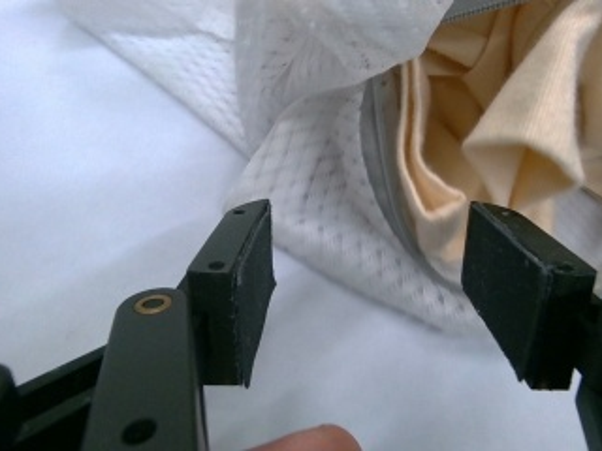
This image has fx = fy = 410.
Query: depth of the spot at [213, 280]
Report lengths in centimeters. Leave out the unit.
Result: 7.2
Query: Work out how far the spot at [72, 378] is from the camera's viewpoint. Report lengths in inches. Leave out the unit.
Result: 2.6
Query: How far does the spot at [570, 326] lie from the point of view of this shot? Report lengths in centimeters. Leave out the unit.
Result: 7.0
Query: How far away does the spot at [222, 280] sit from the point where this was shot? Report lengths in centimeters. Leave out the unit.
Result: 7.1
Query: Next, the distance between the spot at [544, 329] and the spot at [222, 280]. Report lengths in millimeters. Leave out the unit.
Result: 58
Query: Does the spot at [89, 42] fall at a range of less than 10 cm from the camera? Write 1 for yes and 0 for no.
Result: 0
